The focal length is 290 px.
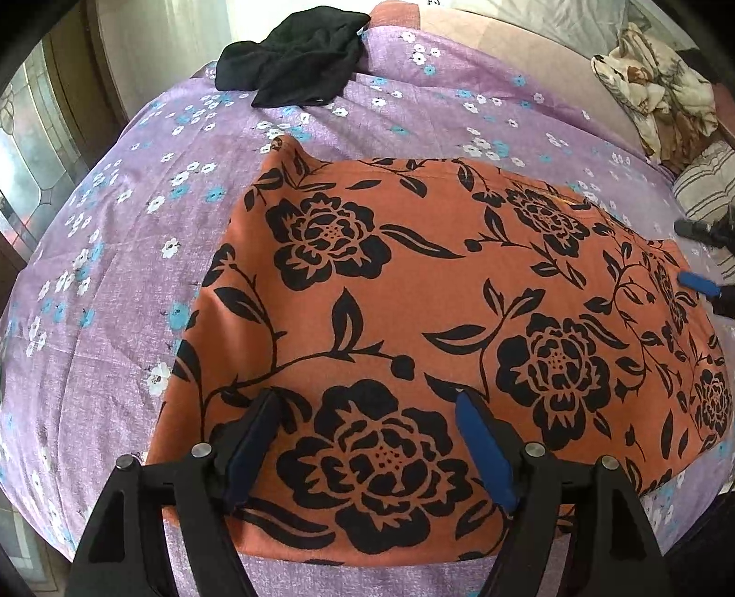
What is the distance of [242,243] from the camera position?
0.472 feet

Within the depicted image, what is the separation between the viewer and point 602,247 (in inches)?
7.07

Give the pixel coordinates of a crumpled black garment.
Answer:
(292,62)

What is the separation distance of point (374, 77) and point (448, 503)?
553mm

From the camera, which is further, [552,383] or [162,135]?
[162,135]

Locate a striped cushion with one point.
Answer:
[708, 183]

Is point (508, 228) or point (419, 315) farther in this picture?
point (508, 228)

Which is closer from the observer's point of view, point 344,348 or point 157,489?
point 157,489

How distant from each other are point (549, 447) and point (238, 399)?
14.5 cm

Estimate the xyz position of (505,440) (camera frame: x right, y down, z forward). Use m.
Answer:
(0.044, 0.045, 0.076)

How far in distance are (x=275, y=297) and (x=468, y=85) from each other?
0.538 metres

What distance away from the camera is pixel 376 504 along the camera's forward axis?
0.091 meters

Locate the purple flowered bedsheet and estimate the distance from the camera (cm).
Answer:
(134, 258), 18.6 cm

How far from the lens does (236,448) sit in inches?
2.81

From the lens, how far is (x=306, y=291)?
0.481ft

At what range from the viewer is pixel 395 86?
38.1 centimetres

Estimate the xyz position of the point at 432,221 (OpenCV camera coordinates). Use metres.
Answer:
(0.042, -0.050, 0.179)

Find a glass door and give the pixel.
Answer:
(22,183)

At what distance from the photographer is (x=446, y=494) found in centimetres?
9.4

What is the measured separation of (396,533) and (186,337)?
120 millimetres

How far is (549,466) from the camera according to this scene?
0.197 ft
